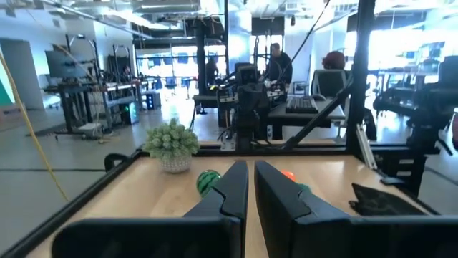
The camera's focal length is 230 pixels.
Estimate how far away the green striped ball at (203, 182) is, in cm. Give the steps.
True size ≈ 5.6 cm
Opposite edges: (197, 190), (215, 171)
Size in the image = √((215 - 197)² + (190 - 171)²) = 26 px
Distance from the camera = focal length · true size / size in the image = 230 · 5.6 / 26 = 49.5 cm
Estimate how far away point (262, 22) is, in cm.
462.5
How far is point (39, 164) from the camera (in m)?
2.81
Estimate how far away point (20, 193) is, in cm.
214.6
